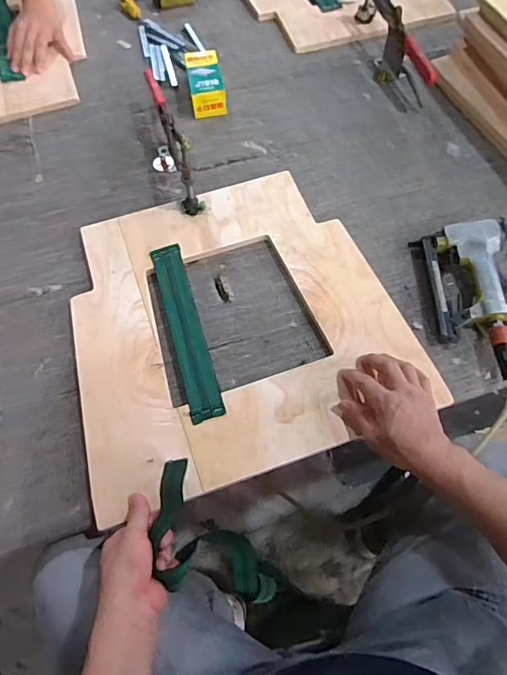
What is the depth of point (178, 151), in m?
0.776
